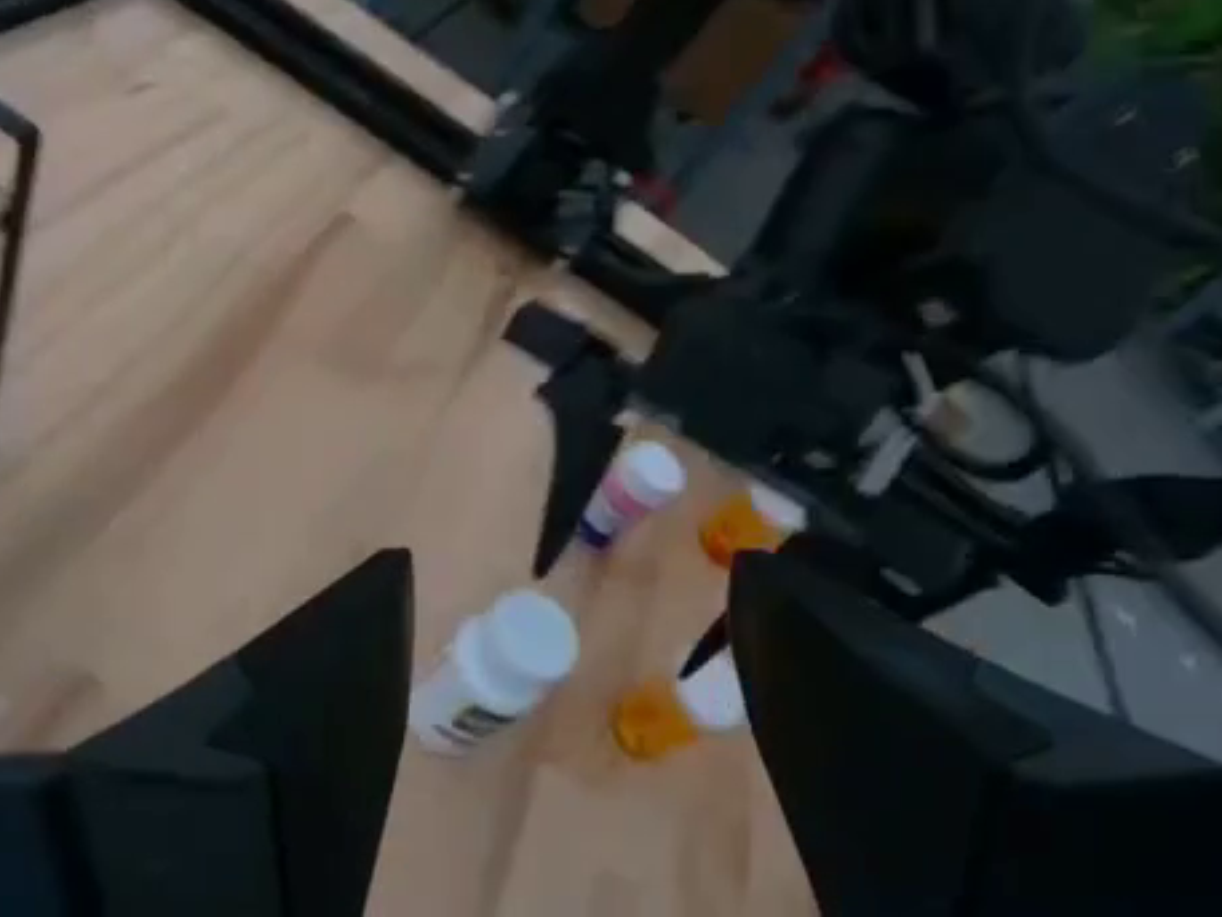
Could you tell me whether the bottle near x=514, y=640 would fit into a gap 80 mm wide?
yes

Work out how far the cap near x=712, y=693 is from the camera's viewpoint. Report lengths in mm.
It's about 457 mm away.

